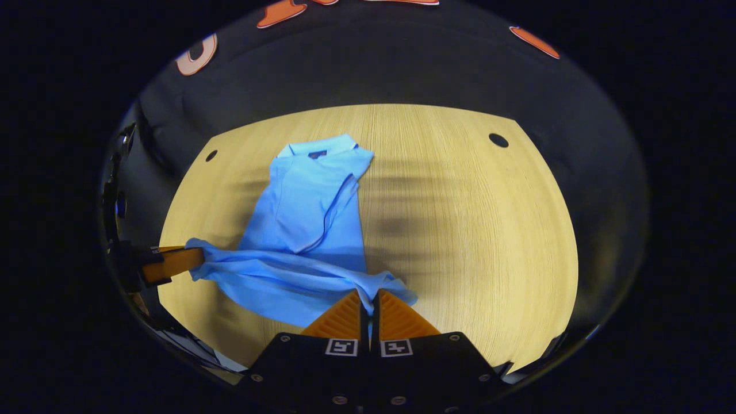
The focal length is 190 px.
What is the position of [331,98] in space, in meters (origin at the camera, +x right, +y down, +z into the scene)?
(-0.100, -0.347, 0.403)

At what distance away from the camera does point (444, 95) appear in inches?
14.23

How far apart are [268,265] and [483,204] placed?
0.327 meters

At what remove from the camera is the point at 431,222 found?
9.93 inches

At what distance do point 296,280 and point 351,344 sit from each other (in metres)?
0.143

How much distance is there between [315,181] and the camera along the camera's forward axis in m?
0.286

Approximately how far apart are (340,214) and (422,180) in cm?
14.5

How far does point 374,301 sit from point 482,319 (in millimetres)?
180

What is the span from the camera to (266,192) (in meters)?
0.289

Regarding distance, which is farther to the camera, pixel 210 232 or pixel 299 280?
pixel 210 232

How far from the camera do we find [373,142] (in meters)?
0.345

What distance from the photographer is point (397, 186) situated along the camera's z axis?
0.287m

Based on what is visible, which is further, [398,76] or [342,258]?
[398,76]

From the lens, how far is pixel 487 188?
0.271 metres

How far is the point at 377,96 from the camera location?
0.395 m

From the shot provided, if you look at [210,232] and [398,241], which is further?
[210,232]

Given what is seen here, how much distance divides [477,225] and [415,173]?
0.453ft

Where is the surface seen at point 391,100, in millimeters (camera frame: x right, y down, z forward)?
(61, -337, 407)

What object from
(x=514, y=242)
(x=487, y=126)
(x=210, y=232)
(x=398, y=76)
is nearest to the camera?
(x=514, y=242)

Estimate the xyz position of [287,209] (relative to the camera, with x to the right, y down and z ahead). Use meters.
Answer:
(-0.124, -0.005, 0.263)

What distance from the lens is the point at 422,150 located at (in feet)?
1.064

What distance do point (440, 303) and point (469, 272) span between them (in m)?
0.062

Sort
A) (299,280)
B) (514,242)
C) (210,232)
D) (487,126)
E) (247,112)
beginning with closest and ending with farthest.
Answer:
(299,280) → (514,242) → (210,232) → (487,126) → (247,112)
